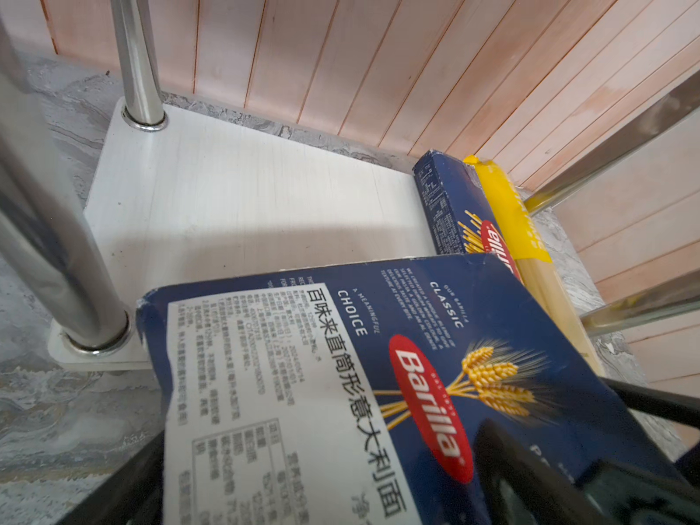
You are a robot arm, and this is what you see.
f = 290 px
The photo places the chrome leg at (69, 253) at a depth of 8.2 cm.
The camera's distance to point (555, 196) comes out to 37.5 cm.
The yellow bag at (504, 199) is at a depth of 36.3 cm.
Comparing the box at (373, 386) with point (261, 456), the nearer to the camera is point (261, 456).
